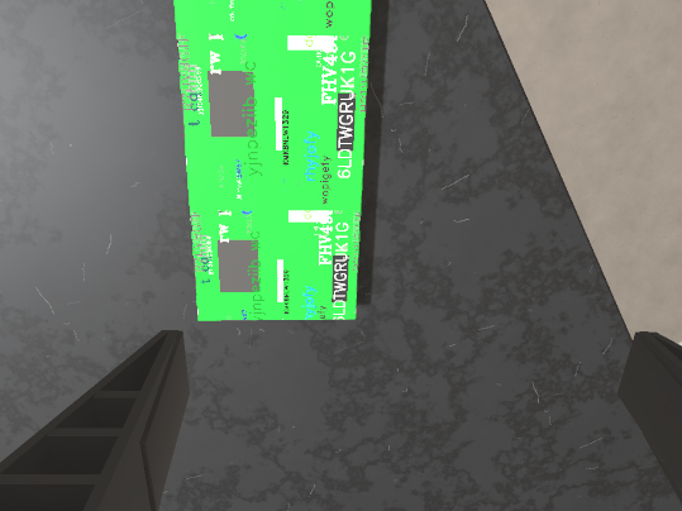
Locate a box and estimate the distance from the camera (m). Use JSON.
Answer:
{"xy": [273, 135], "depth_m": 0.396}

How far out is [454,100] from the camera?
419mm

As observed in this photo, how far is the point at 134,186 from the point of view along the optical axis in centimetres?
42.4

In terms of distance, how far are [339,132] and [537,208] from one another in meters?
0.161

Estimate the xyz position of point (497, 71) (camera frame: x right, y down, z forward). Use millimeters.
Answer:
(103, -121, 414)

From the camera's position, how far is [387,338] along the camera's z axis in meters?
0.491

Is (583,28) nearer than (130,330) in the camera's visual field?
No

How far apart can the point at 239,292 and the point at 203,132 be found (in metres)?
0.117

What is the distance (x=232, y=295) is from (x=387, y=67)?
0.189 m

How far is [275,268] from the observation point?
434 millimetres

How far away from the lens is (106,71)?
0.393m

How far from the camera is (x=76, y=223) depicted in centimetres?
43.2

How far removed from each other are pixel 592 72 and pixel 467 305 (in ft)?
2.662

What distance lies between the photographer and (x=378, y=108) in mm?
417

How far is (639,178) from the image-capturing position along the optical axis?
1212 millimetres

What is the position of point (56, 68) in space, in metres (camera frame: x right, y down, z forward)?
(-0.181, -0.118, 0.389)
